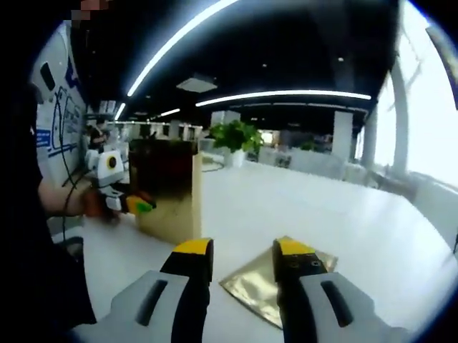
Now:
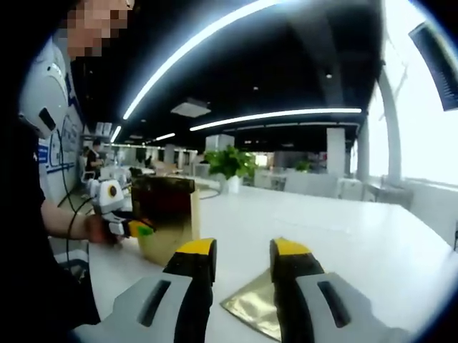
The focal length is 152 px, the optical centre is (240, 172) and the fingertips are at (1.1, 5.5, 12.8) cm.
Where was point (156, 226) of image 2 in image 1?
[155, 199]
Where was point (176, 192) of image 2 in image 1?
[177, 153]
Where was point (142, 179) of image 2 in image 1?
[141, 141]
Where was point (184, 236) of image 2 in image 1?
[184, 204]
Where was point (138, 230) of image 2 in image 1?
[136, 206]
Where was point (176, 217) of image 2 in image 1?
[176, 190]
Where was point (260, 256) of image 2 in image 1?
[263, 234]
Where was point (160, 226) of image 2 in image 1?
[159, 197]
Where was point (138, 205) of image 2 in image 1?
[135, 171]
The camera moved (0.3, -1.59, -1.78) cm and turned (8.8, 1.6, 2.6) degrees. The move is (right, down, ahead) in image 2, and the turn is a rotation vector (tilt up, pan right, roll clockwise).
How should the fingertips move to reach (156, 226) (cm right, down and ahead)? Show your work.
Match in image 1: (155, 199)
Lens distortion: too large to triangulate
Depth by eye: about 21.5 cm
Right of the camera: about -14.0 cm
Down from the camera: about 9.1 cm
From the fingertips = (right, down, depth) - fingertips = (-14.0, 9.1, 21.5) - (1.1, 5.5, 12.8) = (-15.1, 3.6, 8.7) cm
Would closing now pinch that exact spot? no
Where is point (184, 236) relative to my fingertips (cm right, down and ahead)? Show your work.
Match in image 1: (184, 204)
Lens distortion: too large to triangulate
Depth by eye: about 21.4 cm
Right of the camera: about -8.8 cm
Down from the camera: about 10.2 cm
From the fingertips = (right, down, depth) - fingertips = (-8.8, 10.2, 21.4) - (1.1, 5.5, 12.8) = (-9.9, 4.7, 8.6) cm
Would closing now pinch that exact spot? no
